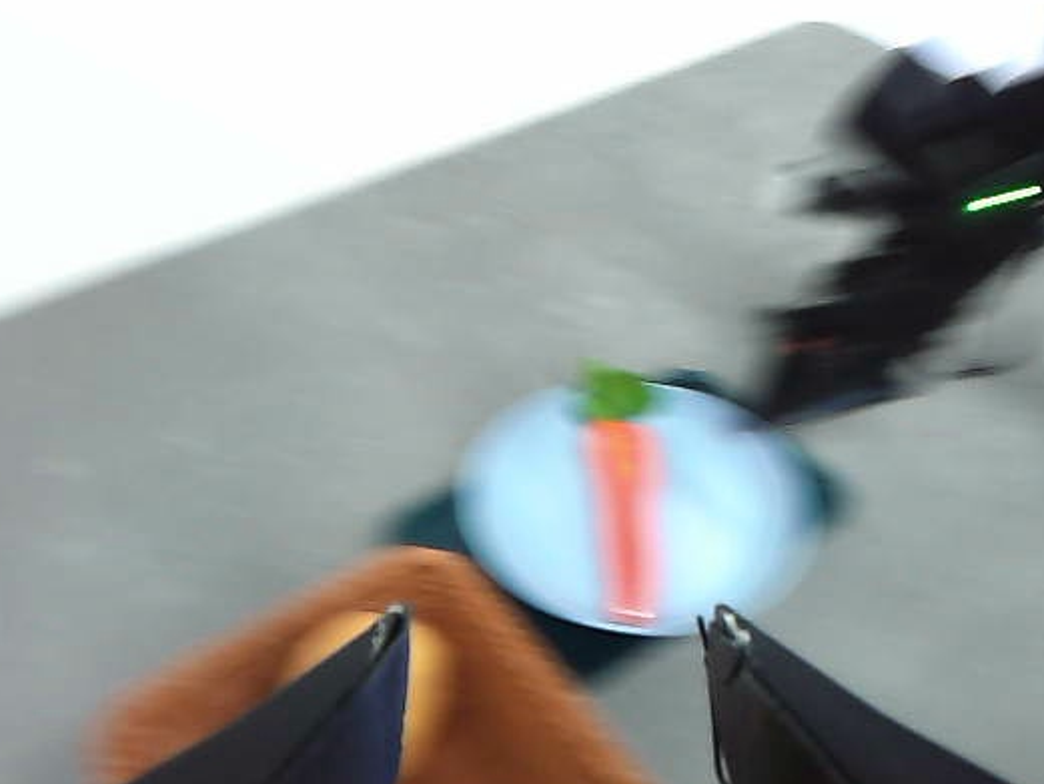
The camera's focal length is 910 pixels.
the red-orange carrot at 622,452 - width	4.0 cm
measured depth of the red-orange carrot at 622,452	61.8 cm
